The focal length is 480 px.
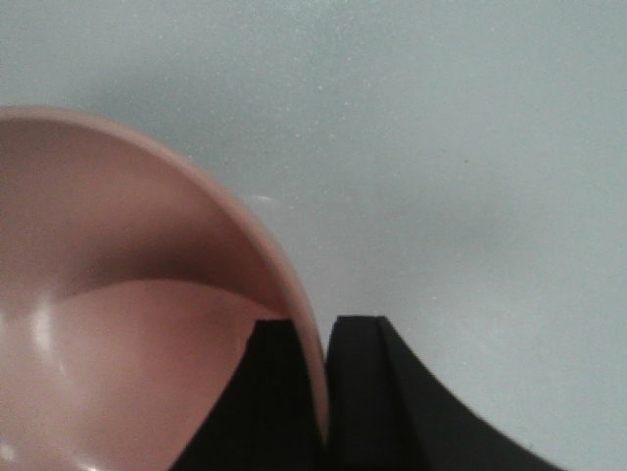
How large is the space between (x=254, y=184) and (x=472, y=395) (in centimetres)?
11.9

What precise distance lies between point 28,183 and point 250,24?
113mm

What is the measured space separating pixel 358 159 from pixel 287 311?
67 millimetres

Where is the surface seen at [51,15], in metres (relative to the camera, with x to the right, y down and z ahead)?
(-0.114, -0.092, 0.214)

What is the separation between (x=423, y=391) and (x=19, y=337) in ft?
0.447

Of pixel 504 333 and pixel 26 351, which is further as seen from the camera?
pixel 504 333

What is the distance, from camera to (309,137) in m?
0.198

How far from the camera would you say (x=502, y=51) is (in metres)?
0.191

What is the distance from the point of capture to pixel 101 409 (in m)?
0.159

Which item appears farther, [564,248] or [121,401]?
[564,248]

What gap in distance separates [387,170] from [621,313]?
4.03 inches

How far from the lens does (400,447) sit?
0.079 metres

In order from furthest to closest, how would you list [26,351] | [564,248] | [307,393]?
[564,248] > [26,351] > [307,393]

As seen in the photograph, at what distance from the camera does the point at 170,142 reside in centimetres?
20.5

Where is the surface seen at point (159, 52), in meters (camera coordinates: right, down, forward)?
(-0.065, -0.073, 0.208)

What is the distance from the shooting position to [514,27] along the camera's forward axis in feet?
0.628

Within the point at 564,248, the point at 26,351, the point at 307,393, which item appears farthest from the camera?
the point at 564,248

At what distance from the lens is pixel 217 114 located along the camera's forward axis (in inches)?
8.00

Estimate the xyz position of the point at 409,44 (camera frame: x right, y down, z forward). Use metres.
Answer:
(0.040, -0.072, 0.196)

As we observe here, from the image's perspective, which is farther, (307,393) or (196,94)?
(196,94)

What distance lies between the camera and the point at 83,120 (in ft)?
0.688

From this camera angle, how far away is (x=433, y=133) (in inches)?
7.59

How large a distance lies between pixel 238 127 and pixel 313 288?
0.074m
